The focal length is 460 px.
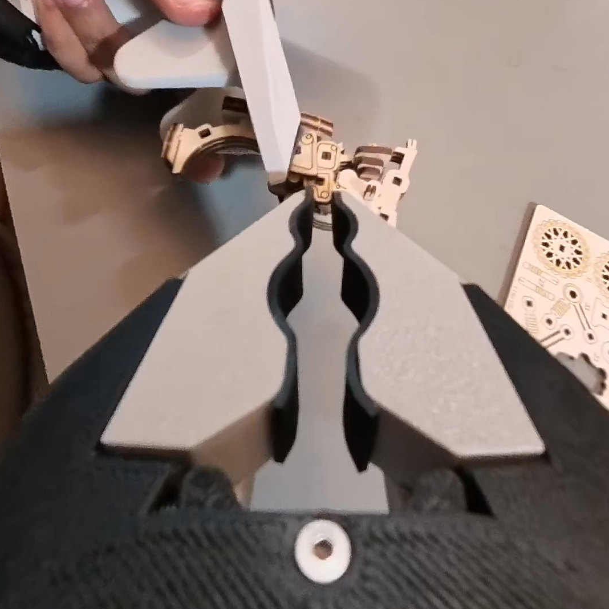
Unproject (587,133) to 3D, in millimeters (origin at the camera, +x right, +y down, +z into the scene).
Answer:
(180, -110, 270)

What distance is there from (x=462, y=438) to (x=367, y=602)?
0.026 m

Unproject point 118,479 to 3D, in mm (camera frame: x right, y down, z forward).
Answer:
(-24, 22, 66)

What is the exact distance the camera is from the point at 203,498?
0.206ft

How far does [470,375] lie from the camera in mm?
76

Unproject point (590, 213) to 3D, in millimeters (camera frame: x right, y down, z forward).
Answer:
(165, -54, 252)

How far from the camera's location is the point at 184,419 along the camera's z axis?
7.2 centimetres

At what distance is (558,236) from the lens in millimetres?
241

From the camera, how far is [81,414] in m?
0.073

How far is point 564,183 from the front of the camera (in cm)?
25.5

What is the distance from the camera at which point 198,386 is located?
0.076 metres

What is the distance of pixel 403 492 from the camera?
89 mm

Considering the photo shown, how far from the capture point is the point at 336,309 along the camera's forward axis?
213 mm
